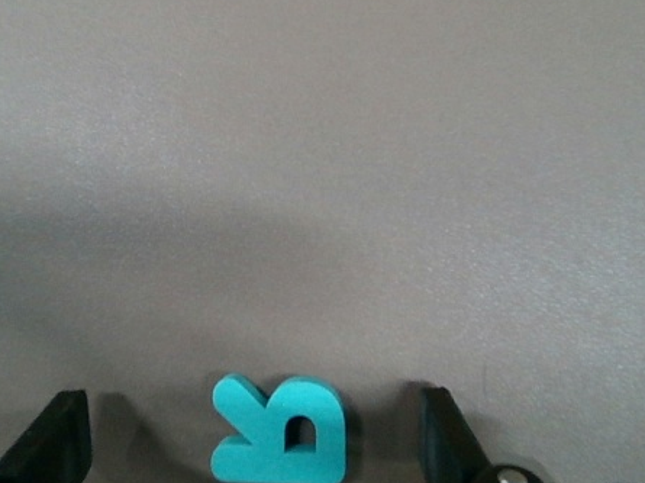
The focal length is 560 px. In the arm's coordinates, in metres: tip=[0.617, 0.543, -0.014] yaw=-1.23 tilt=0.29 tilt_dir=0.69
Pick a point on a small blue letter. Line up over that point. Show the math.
Small blue letter: pixel (261, 457)
Where the gripper would land: (254, 396)
Offset right in the picture ≈ 0.005 m
Offset up in the picture ≈ -0.011 m
Picture right, in the arm's axes = (cos(yaw), sin(yaw)) = (cos(-1.23), sin(-1.23)) = (0.334, -0.942)
Picture up, in the arm's axes = (-sin(yaw), cos(yaw)) = (0.942, 0.334)
Move = offset right × picture right + offset up × picture up = 0.005 × (0.334, -0.942) + (-0.011) × (0.942, 0.334) = (-0.009, -0.008) m
New position = tip + move = (0.617, 0.543) + (-0.009, -0.008) = (0.608, 0.535) m
Distance to move = √((-0.009)² + (-0.008)²) = 0.012 m
Already lined up (within 0.02 m)? 0.012 < 0.02, so yes
